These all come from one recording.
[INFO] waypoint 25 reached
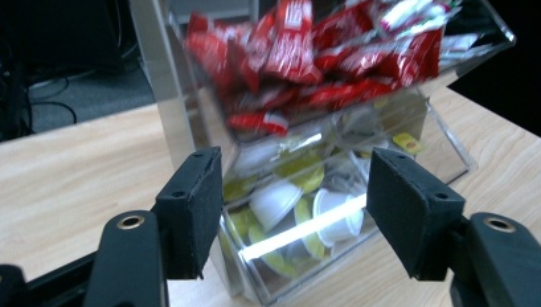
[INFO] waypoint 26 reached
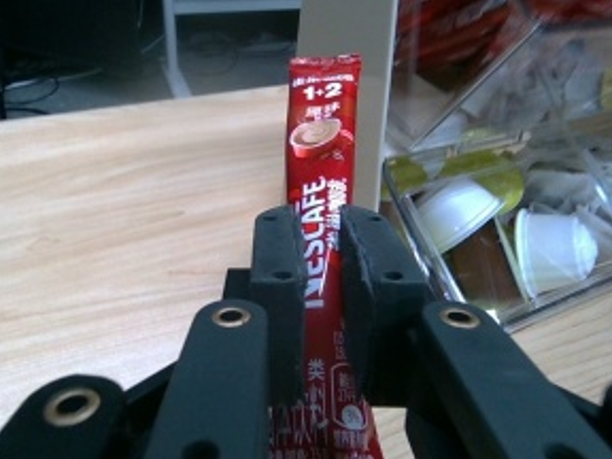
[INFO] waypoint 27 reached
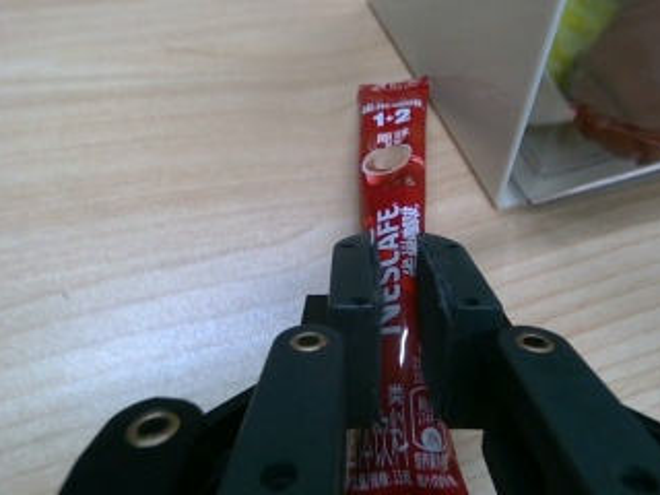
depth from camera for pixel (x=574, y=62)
Its depth is about 11.6 cm.
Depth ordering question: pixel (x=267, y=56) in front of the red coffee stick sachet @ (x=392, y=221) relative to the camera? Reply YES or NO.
NO.
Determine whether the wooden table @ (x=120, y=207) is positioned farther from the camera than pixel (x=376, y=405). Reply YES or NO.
YES.
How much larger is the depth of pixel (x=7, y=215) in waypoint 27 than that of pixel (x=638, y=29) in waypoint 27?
Close to 3.6 cm.
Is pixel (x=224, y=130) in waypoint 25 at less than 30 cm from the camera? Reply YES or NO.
YES.
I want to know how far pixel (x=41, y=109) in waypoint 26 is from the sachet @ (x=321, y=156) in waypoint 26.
178.1 cm or so.
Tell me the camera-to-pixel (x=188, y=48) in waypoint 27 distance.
It's roughly 18.0 cm from the lens.
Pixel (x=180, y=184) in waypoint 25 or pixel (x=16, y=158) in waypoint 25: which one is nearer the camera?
Pixel (x=180, y=184) in waypoint 25 is the nearer one.
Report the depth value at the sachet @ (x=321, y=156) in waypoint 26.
Roughly 11.5 cm from the viewpoint.
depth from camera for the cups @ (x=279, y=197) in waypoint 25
Roughly 24.3 cm.
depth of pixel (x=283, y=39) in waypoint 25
13.2 cm, roughly.
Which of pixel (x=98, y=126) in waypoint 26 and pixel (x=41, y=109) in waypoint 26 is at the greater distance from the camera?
Pixel (x=41, y=109) in waypoint 26 is deeper.
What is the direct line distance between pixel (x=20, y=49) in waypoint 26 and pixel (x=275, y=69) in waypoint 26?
Roughly 101.1 cm.
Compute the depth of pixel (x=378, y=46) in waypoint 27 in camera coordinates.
Maybe 18.9 cm.
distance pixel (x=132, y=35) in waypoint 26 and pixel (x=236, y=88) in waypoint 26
Roughly 46.3 cm in a straight line.
